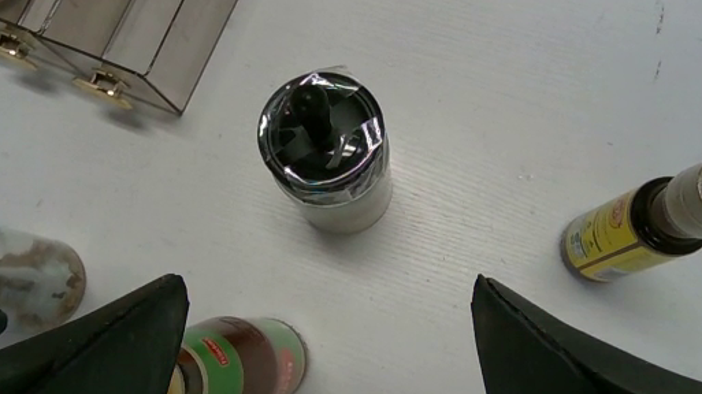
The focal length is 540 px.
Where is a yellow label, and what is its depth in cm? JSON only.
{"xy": [604, 248], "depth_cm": 27.6}
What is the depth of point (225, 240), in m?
0.364
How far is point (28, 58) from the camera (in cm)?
39.9
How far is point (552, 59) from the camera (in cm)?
36.5
